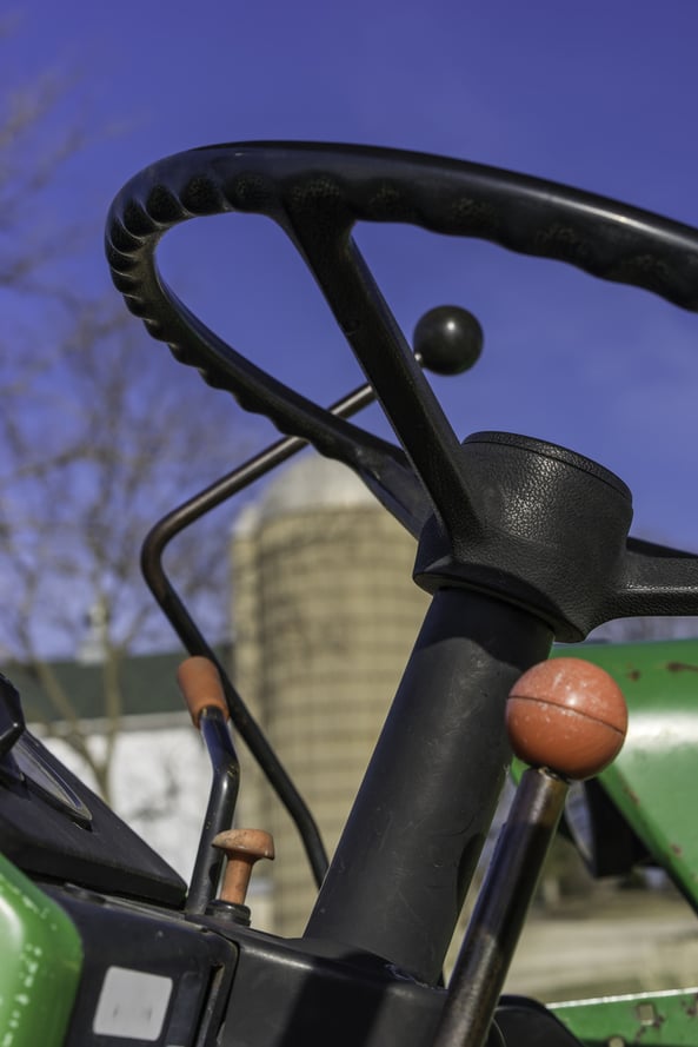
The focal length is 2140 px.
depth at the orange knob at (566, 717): 38.1 in
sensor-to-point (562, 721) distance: 38.1 in
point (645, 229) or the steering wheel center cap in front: Point (645, 229)
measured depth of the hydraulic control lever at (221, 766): 51.5 in
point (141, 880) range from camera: 46.3 in
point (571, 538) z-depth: 47.1 in
